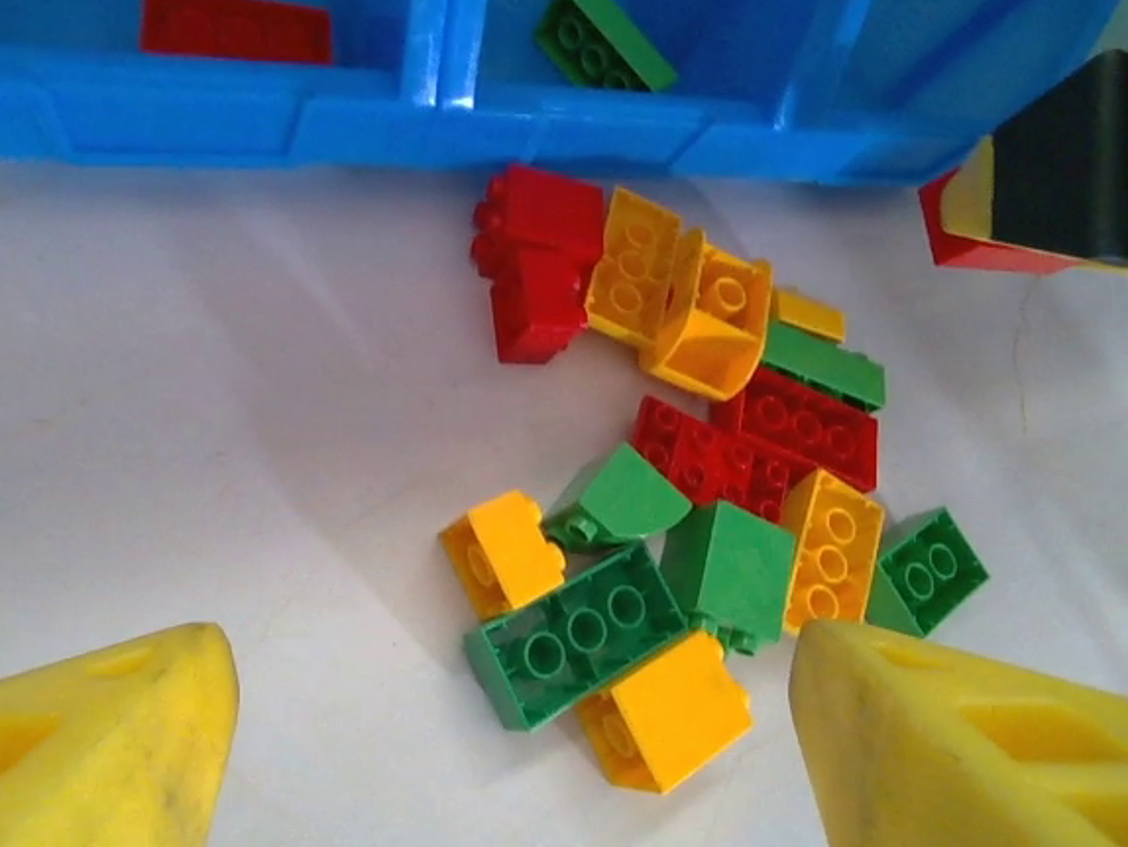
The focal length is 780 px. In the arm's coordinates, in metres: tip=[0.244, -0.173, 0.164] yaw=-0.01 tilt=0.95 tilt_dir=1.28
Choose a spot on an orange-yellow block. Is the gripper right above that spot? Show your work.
Orange-yellow block: at (676, 710)
Spot straight below the gripper: (320, 712)
Offset right in the picture ≈ 0.099 m
Offset up in the picture ≈ 0.000 m
Picture right, in the arm's axes = (cos(yaw), sin(yaw)) = (cos(-0.01), sin(-0.01)) = (1.000, -0.010)
Picture up, in the arm's axes = (-sin(yaw), cos(yaw)) = (0.010, 1.000)
Move = offset right * picture right + offset up * picture up = 0.099 * (1.000, -0.010) + 0.000 * (0.010, 1.000) = (0.099, -0.001) m
Target = tip + move = (0.244, -0.173) + (0.099, -0.001) = (0.343, -0.174) m
Length of the move = sqrt(0.099^2 + (-0.001)^2) = 0.099 m
Lined up (within 0.02 m)? 0.099 >= 0.02, so no
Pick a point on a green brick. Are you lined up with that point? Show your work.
Green brick: at (541, 659)
Spot straight below the gripper: (320, 712)
Offset right in the picture ≈ 0.062 m
Offset up in the picture ≈ 0.015 m
Picture right, in the arm's axes = (cos(yaw), sin(yaw)) = (cos(-0.01), sin(-0.01)) = (1.000, -0.010)
Picture up, in the arm's axes = (-sin(yaw), cos(yaw)) = (0.010, 1.000)
Move = offset right * picture right + offset up * picture up = 0.062 * (1.000, -0.010) + 0.015 * (0.010, 1.000) = (0.062, 0.014) m
Target = tip + move = (0.244, -0.173) + (0.062, 0.014) = (0.306, -0.159) m
Length of the move = sqrt(0.062^2 + 0.014^2) = 0.064 m
Lined up (within 0.02 m)? 0.064 >= 0.02, so no
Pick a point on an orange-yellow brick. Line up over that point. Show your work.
Orange-yellow brick: at (838, 521)
Spot straight below the gripper: (320, 712)
Offset right in the picture ≈ 0.180 m
Offset up in the picture ≈ 0.066 m
Picture right, in the arm's axes = (cos(yaw), sin(yaw)) = (cos(-0.01), sin(-0.01)) = (1.000, -0.010)
Picture up, in the arm's axes = (-sin(yaw), cos(yaw)) = (0.010, 1.000)
Move = offset right * picture right + offset up * picture up = 0.180 * (1.000, -0.010) + 0.066 * (0.010, 1.000) = (0.181, 0.064) m
Target = tip + move = (0.244, -0.173) + (0.181, 0.064) = (0.425, -0.109) m
Length of the move = sqrt(0.181^2 + 0.064^2) = 0.192 m
Lined up before moving (within 0.02 m)? 0.192 >= 0.02, so no
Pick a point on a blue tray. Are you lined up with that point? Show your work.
Blue tray: at (849, 42)
Spot straight below the gripper: (320, 712)
Offset right in the picture ≈ 0.163 m
Offset up in the picture ≈ 0.231 m
Picture right, in the arm's axes = (cos(yaw), sin(yaw)) = (cos(-0.01), sin(-0.01)) = (1.000, -0.010)
Picture up, in the arm's axes = (-sin(yaw), cos(yaw)) = (0.010, 1.000)
Move = offset right * picture right + offset up * picture up = 0.163 * (1.000, -0.010) + 0.231 * (0.010, 1.000) = (0.165, 0.229) m
Target = tip + move = (0.244, -0.173) + (0.165, 0.229) = (0.409, 0.056) m
Length of the move = sqrt(0.165^2 + 0.229^2) = 0.282 m
Lined up (within 0.02 m)? 0.282 >= 0.02, so no
